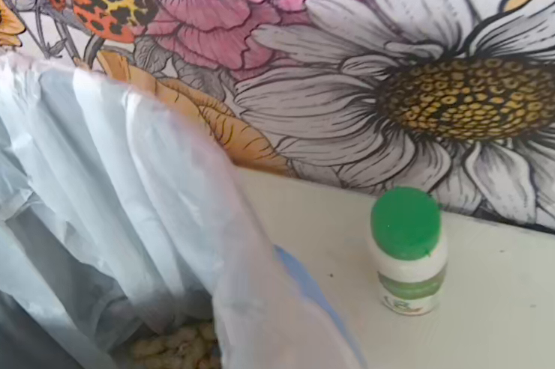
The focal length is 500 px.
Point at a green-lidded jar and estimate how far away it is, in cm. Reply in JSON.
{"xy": [406, 224], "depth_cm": 30.2}
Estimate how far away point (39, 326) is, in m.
0.348
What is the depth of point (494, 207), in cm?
39.3
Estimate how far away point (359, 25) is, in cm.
29.5
